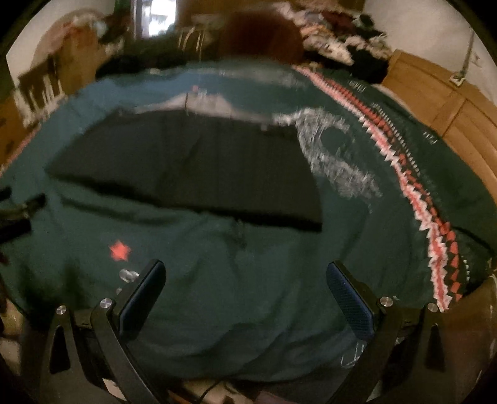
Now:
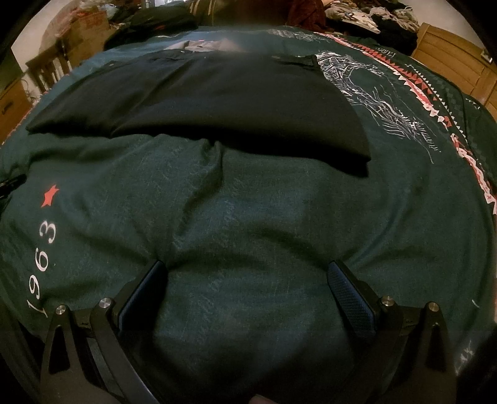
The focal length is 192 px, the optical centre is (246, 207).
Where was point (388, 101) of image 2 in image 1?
[347, 160]
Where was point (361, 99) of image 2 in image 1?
[325, 167]
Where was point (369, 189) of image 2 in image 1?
[320, 242]
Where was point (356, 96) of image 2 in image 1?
[322, 163]
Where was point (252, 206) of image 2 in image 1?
[260, 258]
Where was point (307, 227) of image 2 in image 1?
[286, 266]
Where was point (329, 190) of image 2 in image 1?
[297, 246]
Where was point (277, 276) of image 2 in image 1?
[274, 289]
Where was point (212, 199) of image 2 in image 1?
[240, 254]
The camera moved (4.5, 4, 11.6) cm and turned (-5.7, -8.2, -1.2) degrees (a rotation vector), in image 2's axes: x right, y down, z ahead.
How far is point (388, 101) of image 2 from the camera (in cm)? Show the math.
Same point in image 1: (347, 160)
Lens distortion: too large to triangulate
Estimated depth: about 20.6 cm
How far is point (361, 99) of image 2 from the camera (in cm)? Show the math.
Same point in image 1: (325, 167)
Lens distortion: too large to triangulate
Estimated depth: about 20.0 cm
